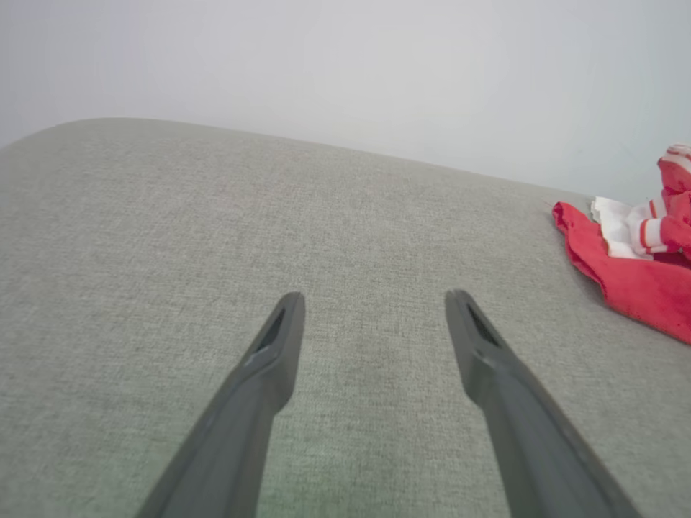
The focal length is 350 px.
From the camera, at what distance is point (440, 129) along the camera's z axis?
0.505 meters

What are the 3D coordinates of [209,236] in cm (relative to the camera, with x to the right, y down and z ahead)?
(-8.5, -1.4, 22.9)

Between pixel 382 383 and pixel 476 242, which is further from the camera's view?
pixel 476 242

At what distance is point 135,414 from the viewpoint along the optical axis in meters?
0.147

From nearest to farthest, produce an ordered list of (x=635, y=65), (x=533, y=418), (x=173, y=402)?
(x=533, y=418)
(x=173, y=402)
(x=635, y=65)

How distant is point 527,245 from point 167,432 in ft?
0.808

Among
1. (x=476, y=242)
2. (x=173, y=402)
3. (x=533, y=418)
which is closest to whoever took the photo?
(x=533, y=418)

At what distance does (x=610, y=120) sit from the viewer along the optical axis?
478 millimetres

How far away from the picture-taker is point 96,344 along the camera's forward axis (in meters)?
0.168

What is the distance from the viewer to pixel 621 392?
17.0 centimetres

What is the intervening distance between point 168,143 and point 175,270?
17.9 centimetres

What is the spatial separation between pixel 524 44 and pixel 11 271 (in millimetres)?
552

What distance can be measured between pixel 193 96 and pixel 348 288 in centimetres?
43.6

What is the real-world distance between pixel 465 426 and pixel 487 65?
46.6cm

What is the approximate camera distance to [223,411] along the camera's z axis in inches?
2.73

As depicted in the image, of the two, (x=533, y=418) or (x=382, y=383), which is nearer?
(x=533, y=418)

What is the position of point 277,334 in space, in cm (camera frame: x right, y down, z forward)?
(-1.7, 1.8, 8.9)

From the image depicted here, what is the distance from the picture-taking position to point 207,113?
20.14 inches

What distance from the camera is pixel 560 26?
0.413 meters

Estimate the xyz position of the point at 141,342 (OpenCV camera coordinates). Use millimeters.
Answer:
(-94, 39, 170)

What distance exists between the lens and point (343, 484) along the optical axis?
0.444 feet

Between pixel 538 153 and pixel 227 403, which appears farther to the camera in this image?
pixel 538 153

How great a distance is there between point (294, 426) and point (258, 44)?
46.8 cm
